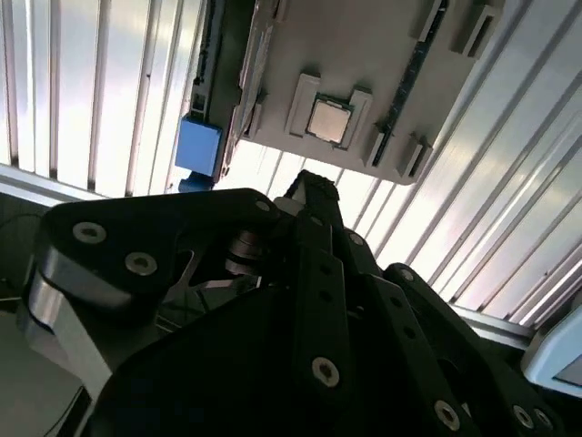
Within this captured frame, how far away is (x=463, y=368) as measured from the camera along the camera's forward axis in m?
0.10

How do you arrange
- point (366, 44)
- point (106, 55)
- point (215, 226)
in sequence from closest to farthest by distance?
point (215, 226) < point (366, 44) < point (106, 55)

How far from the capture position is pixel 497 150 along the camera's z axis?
1.129 feet

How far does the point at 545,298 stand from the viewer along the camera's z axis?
1.426 feet

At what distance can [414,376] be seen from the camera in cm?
7.1

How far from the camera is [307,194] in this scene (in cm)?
15.0

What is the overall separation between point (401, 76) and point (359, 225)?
6.22 inches

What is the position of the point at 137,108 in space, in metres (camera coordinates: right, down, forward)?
(-0.143, -0.102, 0.339)

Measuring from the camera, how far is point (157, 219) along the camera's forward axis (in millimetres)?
87

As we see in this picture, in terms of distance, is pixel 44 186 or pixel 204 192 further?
pixel 44 186

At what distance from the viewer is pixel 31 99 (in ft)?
1.11

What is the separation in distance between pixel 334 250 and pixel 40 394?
1664 millimetres

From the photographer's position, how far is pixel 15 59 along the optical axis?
0.32 meters

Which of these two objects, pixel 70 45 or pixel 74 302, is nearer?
pixel 74 302

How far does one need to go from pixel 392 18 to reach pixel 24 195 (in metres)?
0.41

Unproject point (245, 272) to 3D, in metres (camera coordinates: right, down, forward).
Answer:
(-0.013, 0.017, 0.110)

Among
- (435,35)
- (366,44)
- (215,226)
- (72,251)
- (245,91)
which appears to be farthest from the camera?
(366,44)

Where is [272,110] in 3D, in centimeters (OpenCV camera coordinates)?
(-1.5, -9.5, 32.5)

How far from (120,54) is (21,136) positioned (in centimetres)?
14.1

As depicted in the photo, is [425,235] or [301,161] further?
[425,235]

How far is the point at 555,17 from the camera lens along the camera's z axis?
11.28 inches

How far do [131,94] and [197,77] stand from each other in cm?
19.3
